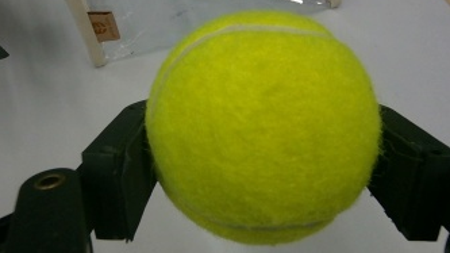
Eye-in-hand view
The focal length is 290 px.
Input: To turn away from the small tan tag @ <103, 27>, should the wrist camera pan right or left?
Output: right
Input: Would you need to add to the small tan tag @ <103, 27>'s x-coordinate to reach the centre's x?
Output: yes
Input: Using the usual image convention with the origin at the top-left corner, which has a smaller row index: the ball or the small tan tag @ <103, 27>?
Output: the small tan tag
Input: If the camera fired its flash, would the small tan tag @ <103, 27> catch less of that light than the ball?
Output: yes
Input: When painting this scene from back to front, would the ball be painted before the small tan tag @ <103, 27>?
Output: no
